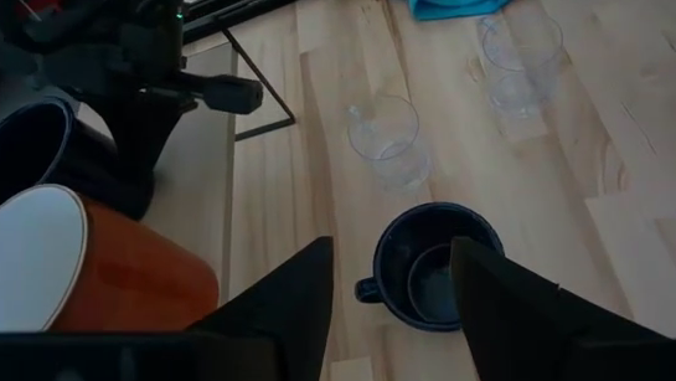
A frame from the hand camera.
Input: Estimate depth: point x=13, y=315. I need it in centimeters. Leave out the unit.
Output: 19.3
Input: please estimate depth for point x=674, y=171
I need it in centimeters. Leave out the unit.
Output: 35.5
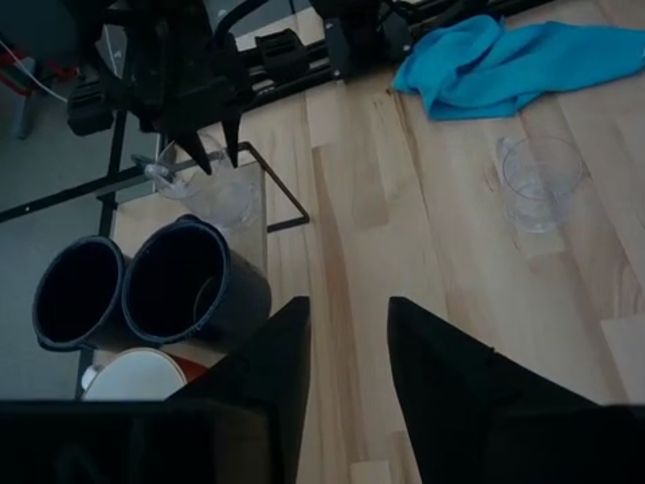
Input: Estimate depth: point x=4, y=254. I need it in centimeters. Leave out the unit.
Output: 229.3
Input: please estimate depth for point x=235, y=175
I need it in centimeters. Leave out the unit.
Output: 45.2
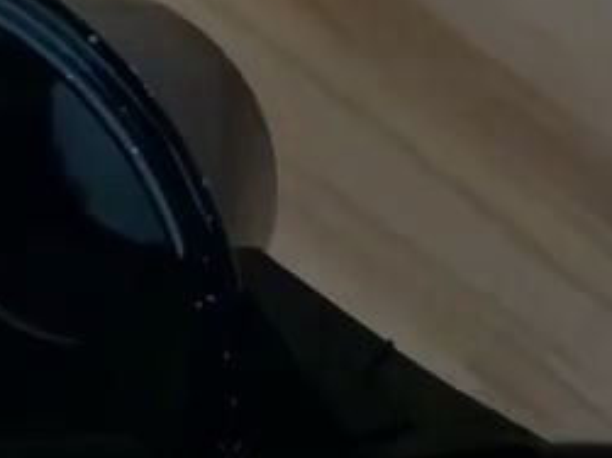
Input: Estimate depth: point x=413, y=305. I need it in centimeters. Leave out the unit.
Output: 36.7
Input: please estimate depth for point x=444, y=174
I need it in centimeters. Leave out the unit.
Output: 33.5
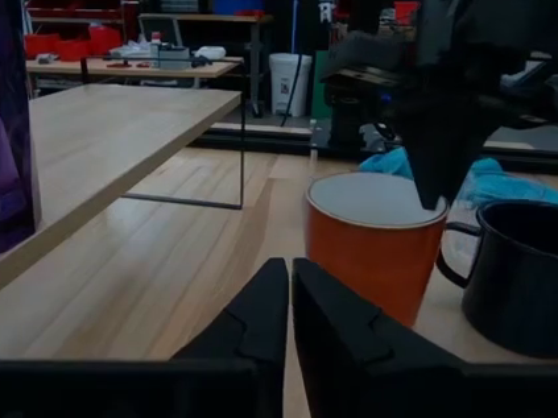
Input: Estimate depth: point x=497, y=343. I need it in centimeters. Leave out the unit.
Output: 34.1
Input: please estimate depth for point x=155, y=27
I need it in centimeters. Leave out the unit.
Output: 492.5
